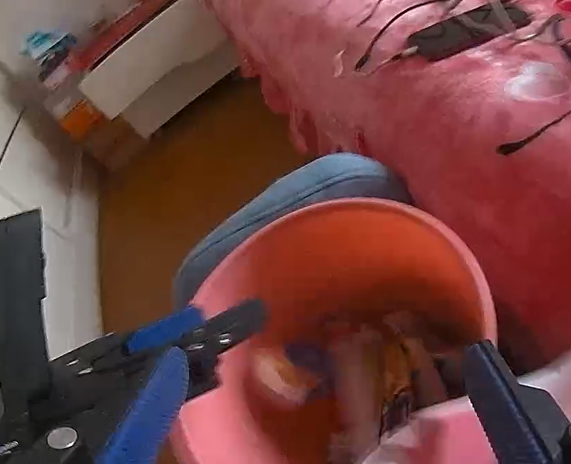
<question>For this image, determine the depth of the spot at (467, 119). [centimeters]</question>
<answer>32.4 centimetres</answer>
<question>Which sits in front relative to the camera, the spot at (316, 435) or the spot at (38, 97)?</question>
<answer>the spot at (316, 435)</answer>
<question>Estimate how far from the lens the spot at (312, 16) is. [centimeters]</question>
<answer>59.3 centimetres</answer>
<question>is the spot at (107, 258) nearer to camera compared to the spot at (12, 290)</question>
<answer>no</answer>
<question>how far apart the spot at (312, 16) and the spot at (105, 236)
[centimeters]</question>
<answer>119.7 centimetres</answer>
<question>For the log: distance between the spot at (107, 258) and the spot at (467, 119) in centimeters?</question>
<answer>134.6 centimetres</answer>
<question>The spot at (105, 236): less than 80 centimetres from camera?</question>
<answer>no</answer>
